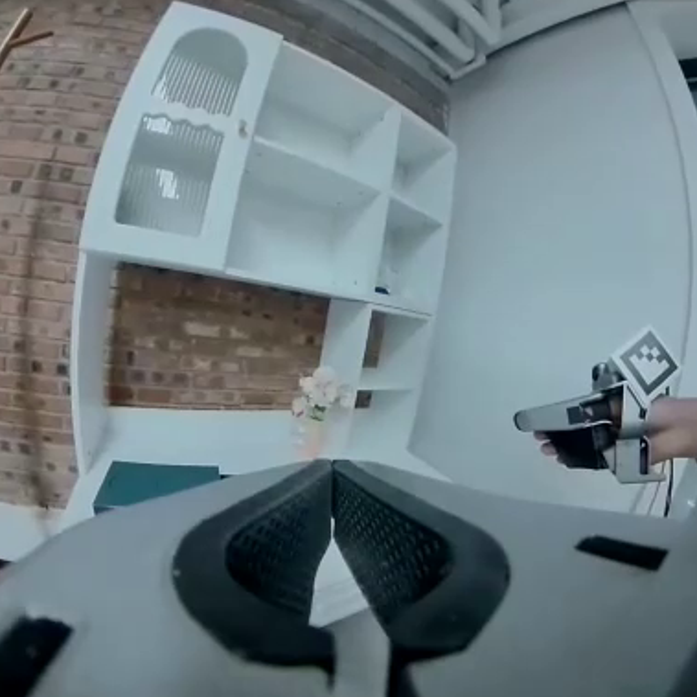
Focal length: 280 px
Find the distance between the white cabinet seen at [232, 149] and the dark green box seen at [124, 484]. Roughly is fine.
about 0.73 m
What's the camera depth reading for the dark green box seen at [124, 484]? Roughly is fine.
about 0.43 m
